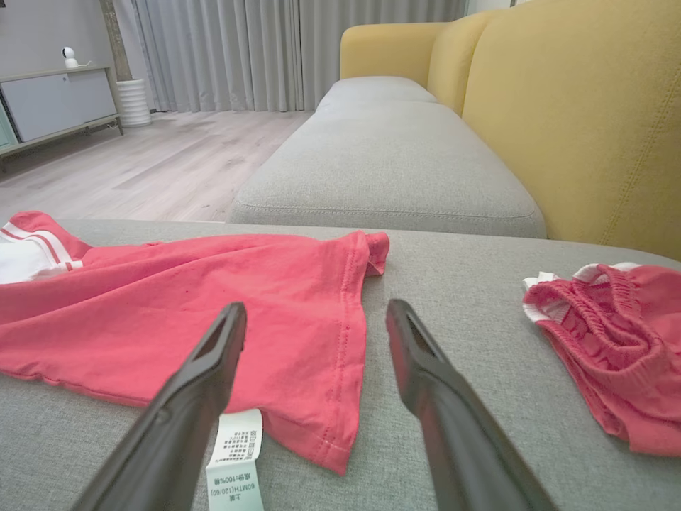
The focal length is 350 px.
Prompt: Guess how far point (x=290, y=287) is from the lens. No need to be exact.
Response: 25 cm

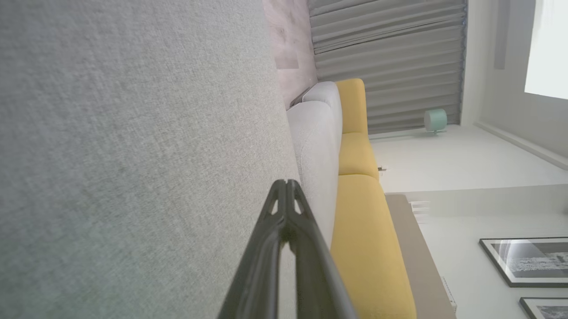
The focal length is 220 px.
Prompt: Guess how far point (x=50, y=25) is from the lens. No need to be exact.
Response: 9 cm

